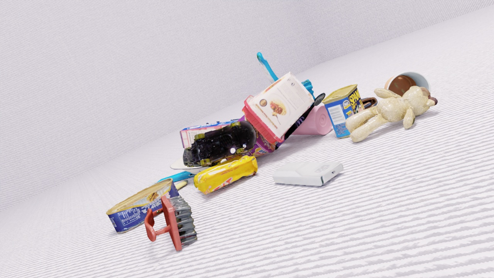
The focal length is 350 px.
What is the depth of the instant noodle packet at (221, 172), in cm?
72.0
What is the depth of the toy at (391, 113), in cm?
63.5
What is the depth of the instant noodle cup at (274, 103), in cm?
74.9
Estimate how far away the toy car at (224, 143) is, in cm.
75.2
